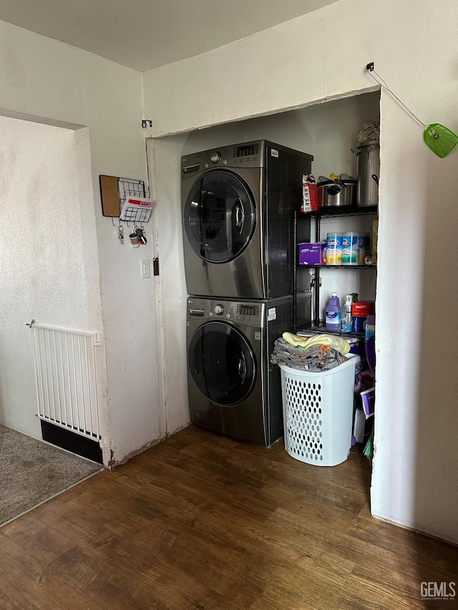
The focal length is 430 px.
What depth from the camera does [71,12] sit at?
1.80m

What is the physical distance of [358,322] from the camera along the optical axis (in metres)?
2.57

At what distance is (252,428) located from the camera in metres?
2.56

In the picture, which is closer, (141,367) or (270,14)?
(270,14)

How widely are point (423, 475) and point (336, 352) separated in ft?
2.31

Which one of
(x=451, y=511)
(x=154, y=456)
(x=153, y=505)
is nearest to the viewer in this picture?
(x=451, y=511)

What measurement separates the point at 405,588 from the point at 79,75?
8.64 ft

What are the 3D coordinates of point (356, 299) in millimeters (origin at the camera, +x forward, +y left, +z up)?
(2670, -785, 31)

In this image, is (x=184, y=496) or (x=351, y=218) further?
(x=351, y=218)

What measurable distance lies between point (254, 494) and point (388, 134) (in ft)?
5.71

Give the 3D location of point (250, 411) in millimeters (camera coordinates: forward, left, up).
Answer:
(2551, -129, -629)

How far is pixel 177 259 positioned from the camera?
2779 mm

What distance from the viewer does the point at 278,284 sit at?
2510mm

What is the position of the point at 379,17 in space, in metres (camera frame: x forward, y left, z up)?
(1.69, -0.59, 1.13)

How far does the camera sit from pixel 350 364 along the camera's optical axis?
232 centimetres

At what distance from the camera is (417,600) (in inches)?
58.9

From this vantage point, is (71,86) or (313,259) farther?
(313,259)

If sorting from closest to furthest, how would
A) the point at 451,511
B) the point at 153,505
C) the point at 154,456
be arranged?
the point at 451,511 < the point at 153,505 < the point at 154,456

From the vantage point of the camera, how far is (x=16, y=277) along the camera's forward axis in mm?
2795

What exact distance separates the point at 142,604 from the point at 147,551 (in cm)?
26

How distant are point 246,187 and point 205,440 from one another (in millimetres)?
1557

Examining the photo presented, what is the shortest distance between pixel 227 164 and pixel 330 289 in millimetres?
1047

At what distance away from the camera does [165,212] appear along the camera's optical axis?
2.67 m
